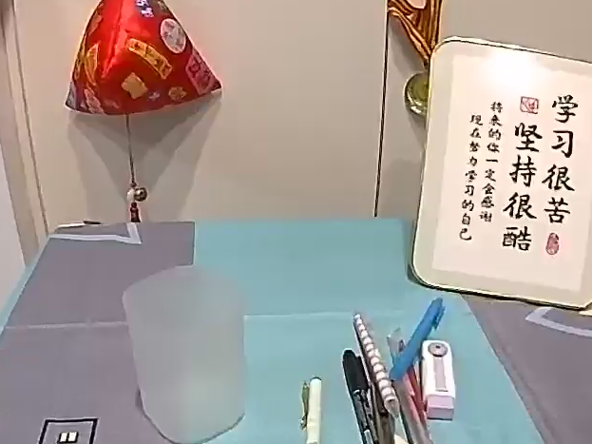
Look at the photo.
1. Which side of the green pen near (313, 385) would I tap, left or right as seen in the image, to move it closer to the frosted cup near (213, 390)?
right
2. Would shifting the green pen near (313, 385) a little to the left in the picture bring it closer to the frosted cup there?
yes
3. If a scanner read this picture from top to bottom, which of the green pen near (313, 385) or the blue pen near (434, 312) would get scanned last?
the green pen
